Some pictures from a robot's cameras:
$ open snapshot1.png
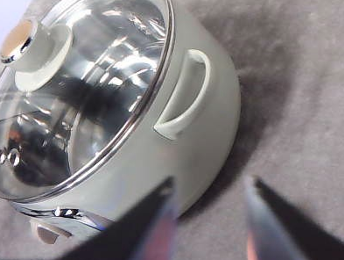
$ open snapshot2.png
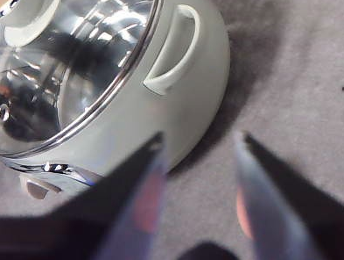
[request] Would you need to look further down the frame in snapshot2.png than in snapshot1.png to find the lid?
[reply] no
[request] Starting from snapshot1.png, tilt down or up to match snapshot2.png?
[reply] down
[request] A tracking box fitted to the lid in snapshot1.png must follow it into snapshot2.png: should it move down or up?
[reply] up
